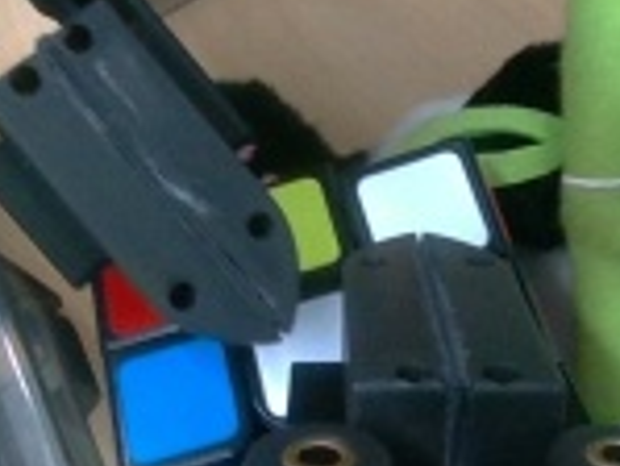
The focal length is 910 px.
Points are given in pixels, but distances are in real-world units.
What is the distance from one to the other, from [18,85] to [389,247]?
0.04 m

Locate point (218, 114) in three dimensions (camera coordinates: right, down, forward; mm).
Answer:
(-11, -14, 110)

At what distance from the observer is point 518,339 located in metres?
0.08

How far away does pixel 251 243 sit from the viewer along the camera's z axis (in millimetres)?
99

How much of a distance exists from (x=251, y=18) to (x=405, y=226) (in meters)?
0.07

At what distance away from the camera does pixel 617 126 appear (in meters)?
0.12

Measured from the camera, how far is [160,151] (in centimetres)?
9.7

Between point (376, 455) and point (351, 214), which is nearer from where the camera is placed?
point (376, 455)

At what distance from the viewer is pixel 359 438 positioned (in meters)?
0.07

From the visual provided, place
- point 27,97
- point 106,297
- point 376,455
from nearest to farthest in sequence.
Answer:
1. point 376,455
2. point 27,97
3. point 106,297

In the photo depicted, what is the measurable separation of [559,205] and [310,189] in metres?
0.04

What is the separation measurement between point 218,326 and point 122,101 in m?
0.03

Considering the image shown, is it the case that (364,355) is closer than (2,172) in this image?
Yes

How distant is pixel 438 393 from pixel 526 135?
0.07 meters

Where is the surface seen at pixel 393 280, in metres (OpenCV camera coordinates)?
(0.008, 0.005, 0.090)

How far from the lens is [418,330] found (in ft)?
0.27

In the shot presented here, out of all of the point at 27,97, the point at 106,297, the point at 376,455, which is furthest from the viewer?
the point at 106,297

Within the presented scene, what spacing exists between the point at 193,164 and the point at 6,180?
0.02m

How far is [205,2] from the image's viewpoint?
173mm

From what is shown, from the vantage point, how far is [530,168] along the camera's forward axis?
135 mm

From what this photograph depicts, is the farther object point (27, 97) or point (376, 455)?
point (27, 97)

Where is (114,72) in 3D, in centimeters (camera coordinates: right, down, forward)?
(-2.1, -1.7, 9.7)

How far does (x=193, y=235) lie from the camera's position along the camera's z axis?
0.316ft
